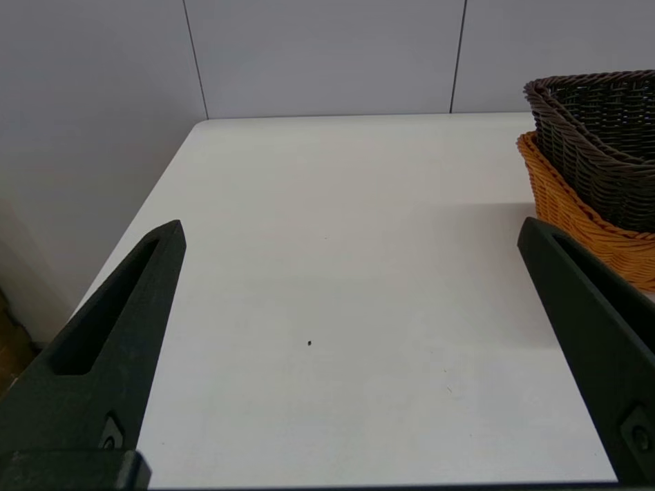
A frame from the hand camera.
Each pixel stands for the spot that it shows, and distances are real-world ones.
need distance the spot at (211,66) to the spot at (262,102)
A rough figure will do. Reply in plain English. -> It's about 96 mm.
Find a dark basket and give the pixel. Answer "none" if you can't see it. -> (636,135)
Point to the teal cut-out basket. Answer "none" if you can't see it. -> none
